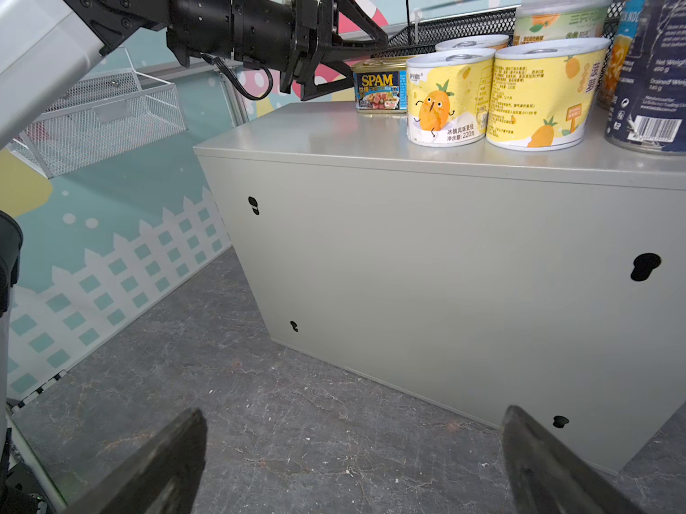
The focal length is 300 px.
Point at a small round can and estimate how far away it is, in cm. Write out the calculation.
Position in the image: (448, 75)
Edge pixels: (408, 97), (488, 97)
Size in the image = 488 - 408 = 80 px
Real size: about 6.8 cm
Distance from the camera = focal length * real size / size in the image = 300 * 6.8 / 80 = 25.5 cm
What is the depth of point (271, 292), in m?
0.482
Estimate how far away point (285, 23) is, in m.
0.302
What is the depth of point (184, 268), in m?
0.841
